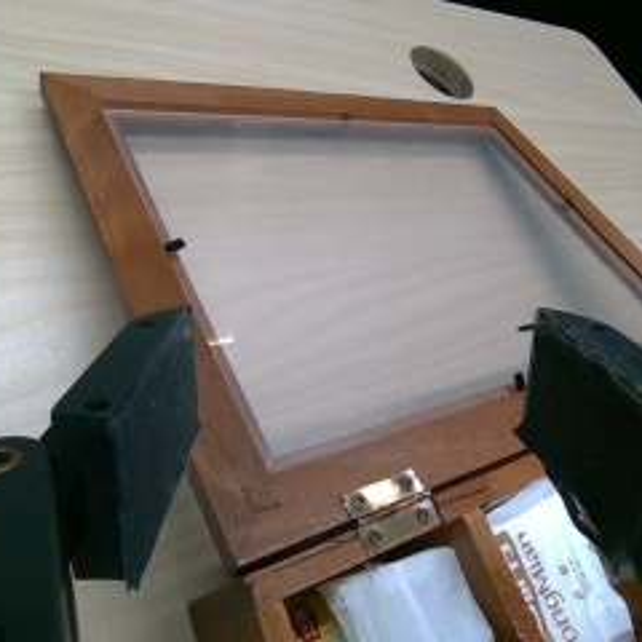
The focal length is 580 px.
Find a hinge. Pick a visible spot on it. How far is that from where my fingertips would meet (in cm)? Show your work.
Where the fingertips would meet: pixel (368, 354), depth ≈ 11.2 cm
Hinge: pixel (391, 509), depth ≈ 14.5 cm
Forward = object depth - fingertip depth = 14.5 - 11.2 = 3.3 cm
Right of the fingertips ≈ 0.9 cm
Down from the fingertips ≈ 4.1 cm
Straight-line distance = sqrt(forward^2 + right^2 + down^2) = sqrt(3.3^2 + 0.9^2 + 4.1^2) = 5.3 cm
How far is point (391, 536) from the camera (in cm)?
14.1
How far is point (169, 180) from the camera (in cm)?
23.5
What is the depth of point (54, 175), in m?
0.213
